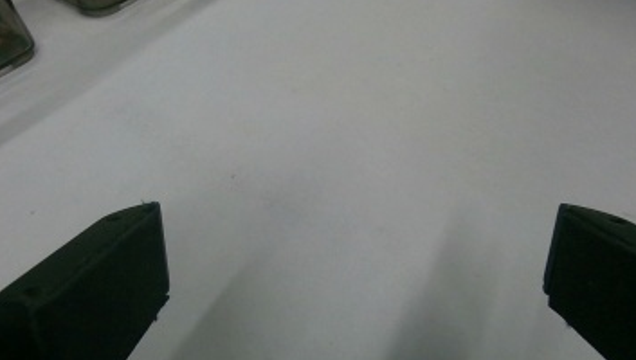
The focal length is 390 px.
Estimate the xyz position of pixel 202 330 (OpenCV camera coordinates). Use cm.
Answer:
(-3.2, 4.2, 10.7)

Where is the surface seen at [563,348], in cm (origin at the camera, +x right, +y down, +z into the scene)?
(7.3, 5.0, 11.4)

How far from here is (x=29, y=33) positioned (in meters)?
0.16

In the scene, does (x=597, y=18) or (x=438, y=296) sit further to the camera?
(x=597, y=18)

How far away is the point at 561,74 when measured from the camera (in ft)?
0.64

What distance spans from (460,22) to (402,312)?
0.17 m

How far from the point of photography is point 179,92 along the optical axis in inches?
6.28

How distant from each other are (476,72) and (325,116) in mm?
83

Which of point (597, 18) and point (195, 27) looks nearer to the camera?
point (195, 27)

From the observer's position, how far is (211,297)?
11.2cm

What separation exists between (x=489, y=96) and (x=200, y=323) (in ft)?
0.51

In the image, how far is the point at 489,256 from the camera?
0.13 m

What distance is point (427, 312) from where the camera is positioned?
0.12 m

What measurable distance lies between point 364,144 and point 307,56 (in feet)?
0.19

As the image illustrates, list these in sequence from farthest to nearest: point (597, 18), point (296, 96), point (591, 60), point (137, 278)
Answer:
point (597, 18) → point (591, 60) → point (296, 96) → point (137, 278)

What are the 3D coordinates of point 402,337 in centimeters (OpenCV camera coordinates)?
(2.4, 4.6, 11.1)

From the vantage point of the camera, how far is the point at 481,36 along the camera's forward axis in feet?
0.68

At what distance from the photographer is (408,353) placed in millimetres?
109

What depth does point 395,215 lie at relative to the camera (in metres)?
0.14

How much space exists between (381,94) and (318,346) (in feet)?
0.36

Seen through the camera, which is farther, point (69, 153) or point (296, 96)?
point (296, 96)

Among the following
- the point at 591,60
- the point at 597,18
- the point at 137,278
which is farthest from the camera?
the point at 597,18

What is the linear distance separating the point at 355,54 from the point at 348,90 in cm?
2.7
